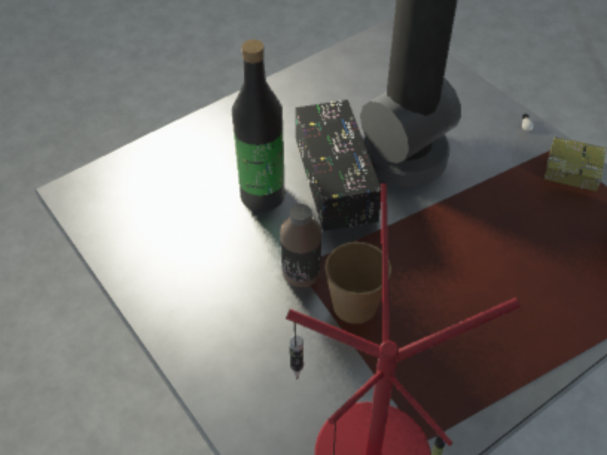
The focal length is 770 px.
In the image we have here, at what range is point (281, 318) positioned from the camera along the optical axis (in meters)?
1.120

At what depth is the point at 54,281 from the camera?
2.294m

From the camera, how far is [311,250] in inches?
42.98

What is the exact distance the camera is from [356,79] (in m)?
1.460

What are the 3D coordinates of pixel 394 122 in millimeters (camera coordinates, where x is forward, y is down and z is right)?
(1192, -161, 139)

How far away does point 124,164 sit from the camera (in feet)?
4.332

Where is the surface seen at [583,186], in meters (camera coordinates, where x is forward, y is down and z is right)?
(1.274, -0.067, 0.451)

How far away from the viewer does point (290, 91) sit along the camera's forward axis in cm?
144.0

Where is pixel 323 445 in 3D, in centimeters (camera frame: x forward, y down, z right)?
(98.2, 27.4, 2.4)

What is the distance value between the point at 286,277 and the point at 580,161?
523mm

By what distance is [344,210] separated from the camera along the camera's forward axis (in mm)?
1194

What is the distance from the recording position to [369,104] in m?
1.221

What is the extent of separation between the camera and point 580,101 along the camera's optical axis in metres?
2.794
